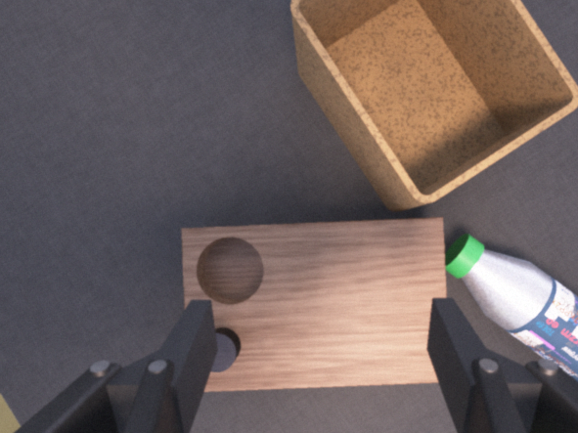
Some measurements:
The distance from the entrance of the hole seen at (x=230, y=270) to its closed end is 2.0 centimeters.
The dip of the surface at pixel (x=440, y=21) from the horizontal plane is 90°.
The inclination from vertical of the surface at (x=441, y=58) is 90°.
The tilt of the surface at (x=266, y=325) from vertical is 90°.
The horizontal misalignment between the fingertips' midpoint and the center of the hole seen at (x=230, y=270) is 5.9 centimeters.
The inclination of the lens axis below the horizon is 86°.
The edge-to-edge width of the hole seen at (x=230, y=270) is 4.4 centimeters.
